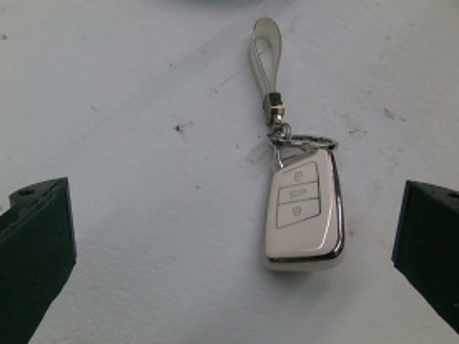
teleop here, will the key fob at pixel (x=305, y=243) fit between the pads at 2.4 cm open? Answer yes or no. no
